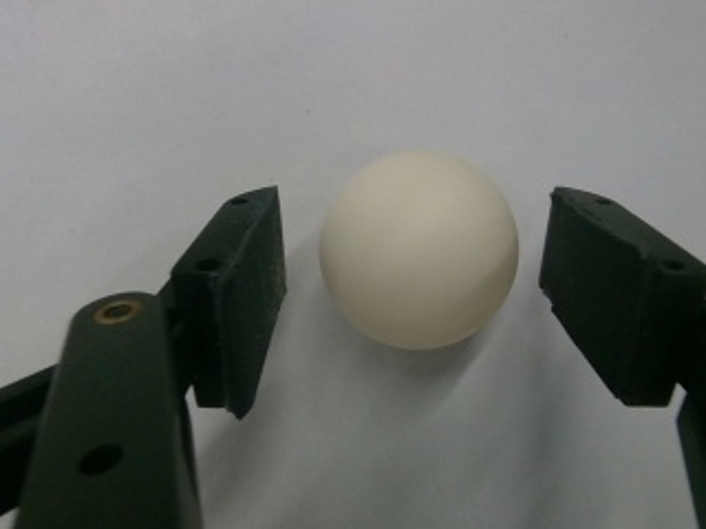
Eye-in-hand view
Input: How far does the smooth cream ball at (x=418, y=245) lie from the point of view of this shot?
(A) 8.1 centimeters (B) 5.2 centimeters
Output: (A) 8.1 centimeters
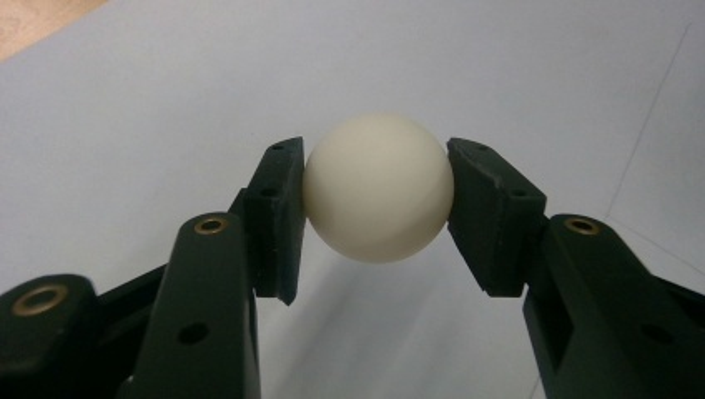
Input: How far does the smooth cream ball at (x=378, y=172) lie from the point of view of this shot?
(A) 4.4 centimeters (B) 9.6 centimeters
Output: (B) 9.6 centimeters
